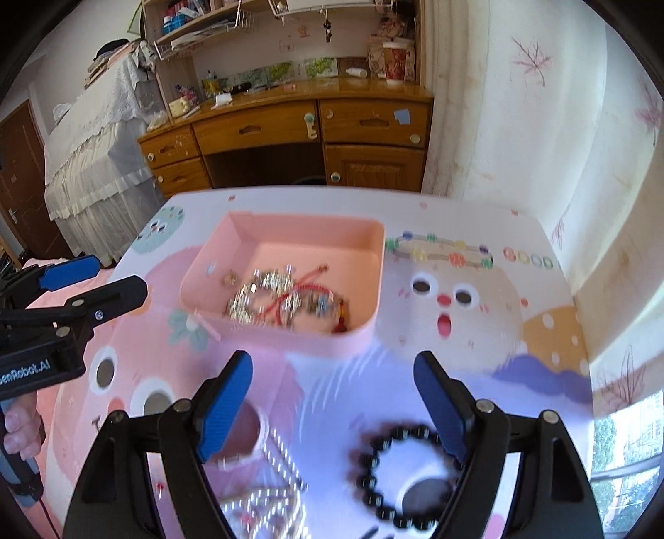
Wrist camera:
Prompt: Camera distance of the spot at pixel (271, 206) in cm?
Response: 34.3

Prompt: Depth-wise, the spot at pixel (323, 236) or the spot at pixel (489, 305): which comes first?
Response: spot at pixel (489, 305)

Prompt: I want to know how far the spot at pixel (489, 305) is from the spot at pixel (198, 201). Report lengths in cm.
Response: 45.6

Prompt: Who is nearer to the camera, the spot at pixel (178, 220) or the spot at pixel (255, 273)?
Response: spot at pixel (255, 273)

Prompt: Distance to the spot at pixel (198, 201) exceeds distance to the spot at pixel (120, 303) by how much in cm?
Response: 28.2

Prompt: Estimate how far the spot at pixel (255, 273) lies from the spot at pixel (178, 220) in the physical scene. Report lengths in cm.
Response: 21.8

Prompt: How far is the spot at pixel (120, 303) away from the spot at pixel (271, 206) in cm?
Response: 27.3

